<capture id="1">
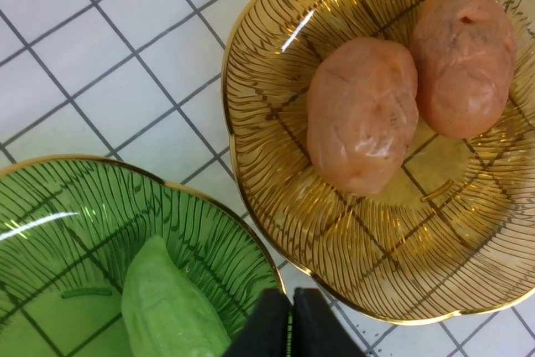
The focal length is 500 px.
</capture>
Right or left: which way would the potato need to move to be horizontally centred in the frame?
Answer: left
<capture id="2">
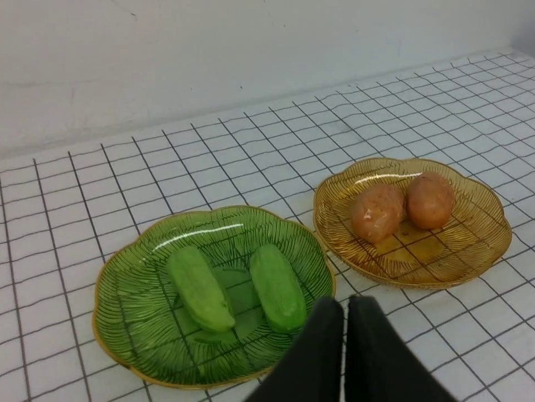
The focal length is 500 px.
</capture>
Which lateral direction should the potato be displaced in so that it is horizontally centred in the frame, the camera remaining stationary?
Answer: left
